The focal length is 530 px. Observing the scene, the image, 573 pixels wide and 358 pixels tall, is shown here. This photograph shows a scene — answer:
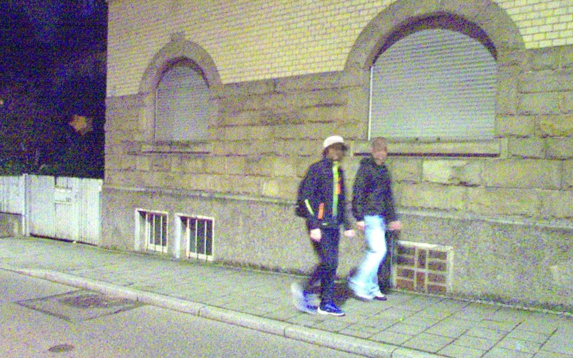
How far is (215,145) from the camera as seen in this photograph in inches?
345

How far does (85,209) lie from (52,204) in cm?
140

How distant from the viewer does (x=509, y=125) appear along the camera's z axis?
588cm

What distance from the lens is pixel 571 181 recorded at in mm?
5519

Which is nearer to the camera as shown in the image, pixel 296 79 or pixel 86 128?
pixel 296 79

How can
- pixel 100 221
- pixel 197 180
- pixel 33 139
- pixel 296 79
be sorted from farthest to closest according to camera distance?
1. pixel 33 139
2. pixel 100 221
3. pixel 197 180
4. pixel 296 79

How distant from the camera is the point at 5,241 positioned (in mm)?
12399

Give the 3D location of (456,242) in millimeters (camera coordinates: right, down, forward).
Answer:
(1946, 715, 6223)

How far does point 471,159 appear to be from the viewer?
617 centimetres

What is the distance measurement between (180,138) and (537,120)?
6008 millimetres

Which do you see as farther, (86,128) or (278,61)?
(86,128)

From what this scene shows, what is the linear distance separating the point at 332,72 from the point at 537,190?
3.00 m

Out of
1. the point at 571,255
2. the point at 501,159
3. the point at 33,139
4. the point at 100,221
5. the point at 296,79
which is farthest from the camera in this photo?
the point at 33,139

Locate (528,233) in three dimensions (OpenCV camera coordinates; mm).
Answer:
(2529, 554, 5720)

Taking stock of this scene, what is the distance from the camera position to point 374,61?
23.4 ft

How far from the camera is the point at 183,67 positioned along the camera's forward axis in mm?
9586

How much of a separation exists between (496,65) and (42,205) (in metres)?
10.6

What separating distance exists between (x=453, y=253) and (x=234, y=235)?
3.50 metres

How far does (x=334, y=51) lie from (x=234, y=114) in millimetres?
2024

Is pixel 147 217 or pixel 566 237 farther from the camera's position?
pixel 147 217

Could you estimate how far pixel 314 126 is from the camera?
24.5 feet

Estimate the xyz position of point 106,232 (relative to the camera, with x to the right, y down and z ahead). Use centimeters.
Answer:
(-366, 106, 1062)

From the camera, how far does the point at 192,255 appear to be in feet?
30.7
